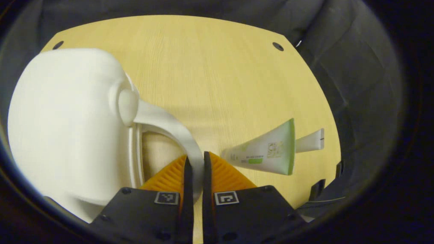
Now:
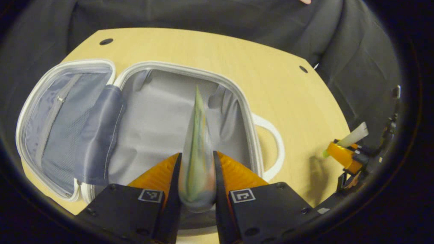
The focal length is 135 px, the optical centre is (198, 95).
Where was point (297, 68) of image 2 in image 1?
[271, 45]
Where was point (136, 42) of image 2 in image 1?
[89, 42]
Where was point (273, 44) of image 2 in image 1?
[244, 20]
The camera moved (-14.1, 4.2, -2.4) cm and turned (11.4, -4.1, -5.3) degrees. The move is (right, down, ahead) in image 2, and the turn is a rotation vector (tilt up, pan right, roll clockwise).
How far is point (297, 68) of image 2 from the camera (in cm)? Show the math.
Match in image 1: (271, 45)
Lens distortion: too large to triangulate
Depth by eye ≈ 57.6 cm
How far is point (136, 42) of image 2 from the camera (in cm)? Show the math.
Match in image 1: (89, 42)
Lens distortion: too large to triangulate
Depth by eye ≈ 47.1 cm
